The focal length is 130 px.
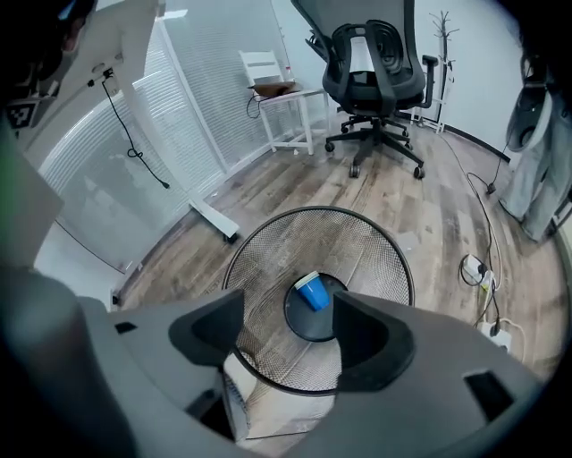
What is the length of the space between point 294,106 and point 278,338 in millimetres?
1844

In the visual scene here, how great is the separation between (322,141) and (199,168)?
999 mm

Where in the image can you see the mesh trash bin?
[267, 250]

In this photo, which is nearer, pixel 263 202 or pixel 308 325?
pixel 308 325

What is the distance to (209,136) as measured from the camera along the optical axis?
0.75m

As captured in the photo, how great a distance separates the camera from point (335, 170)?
723 millimetres

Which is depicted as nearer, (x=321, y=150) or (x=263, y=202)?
(x=263, y=202)

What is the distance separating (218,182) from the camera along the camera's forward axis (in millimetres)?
925

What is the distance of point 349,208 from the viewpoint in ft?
1.74

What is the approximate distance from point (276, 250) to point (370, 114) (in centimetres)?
72.5

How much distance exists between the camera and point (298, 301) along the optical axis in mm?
349

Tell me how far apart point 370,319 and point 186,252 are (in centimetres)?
76.2

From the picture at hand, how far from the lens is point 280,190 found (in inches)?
27.87

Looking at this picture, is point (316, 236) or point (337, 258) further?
point (316, 236)

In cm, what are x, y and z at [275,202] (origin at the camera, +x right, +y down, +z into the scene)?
(-5.6, -11.7, 65.6)

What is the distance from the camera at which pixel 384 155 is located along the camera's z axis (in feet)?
2.41

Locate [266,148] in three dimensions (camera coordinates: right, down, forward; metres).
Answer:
(-0.189, -0.731, 1.148)

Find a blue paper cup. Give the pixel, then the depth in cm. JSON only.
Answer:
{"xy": [311, 292], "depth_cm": 32.2}

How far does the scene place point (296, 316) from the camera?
0.33 m
